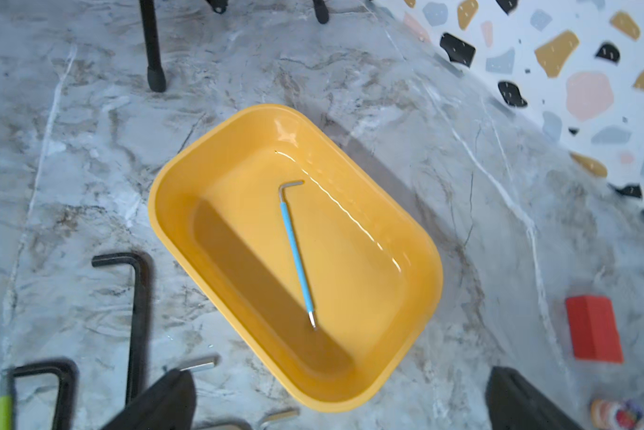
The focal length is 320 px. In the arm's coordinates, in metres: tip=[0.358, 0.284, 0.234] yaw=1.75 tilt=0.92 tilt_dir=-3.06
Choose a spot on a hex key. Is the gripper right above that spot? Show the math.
Hex key: at (130, 258)
Going straight down, the gripper lands at: (313, 372)
Offset right in the picture ≈ -0.172 m
Offset up in the picture ≈ 0.086 m
Picture right, in the arm's axes = (cos(yaw), sin(yaw)) = (cos(1.75), sin(1.75)) = (-0.178, 0.984)
Picture up, in the arm's axes = (-sin(yaw), cos(yaw)) = (-0.984, -0.178)
Move = offset right × picture right + offset up × picture up = -0.172 × (-0.178, 0.984) + 0.086 × (-0.984, -0.178) = (-0.054, -0.185) m
New position = tip + move = (0.358, 0.284) + (-0.054, -0.185) = (0.304, 0.099) m
Length of the move = √((-0.054)² + (-0.185)²) = 0.193 m
Lined up (within 0.02 m)? 0.193 ≥ 0.02, so no
